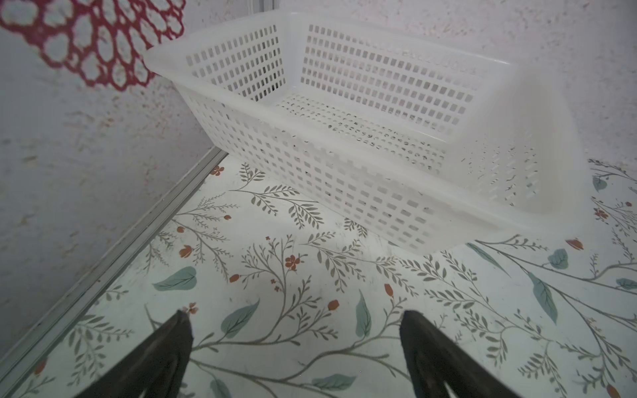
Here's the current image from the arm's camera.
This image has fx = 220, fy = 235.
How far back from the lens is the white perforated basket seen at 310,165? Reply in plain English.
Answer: It's roughly 19.0 cm from the lens.
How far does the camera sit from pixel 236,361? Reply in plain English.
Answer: The depth is 15.5 cm.
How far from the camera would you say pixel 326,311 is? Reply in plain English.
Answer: Its depth is about 17.7 cm.
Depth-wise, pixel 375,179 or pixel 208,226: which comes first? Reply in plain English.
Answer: Pixel 375,179 is closer to the camera.
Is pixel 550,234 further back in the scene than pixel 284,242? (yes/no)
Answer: no
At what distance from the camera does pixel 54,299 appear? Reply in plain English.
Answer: Maybe 18.7 cm.
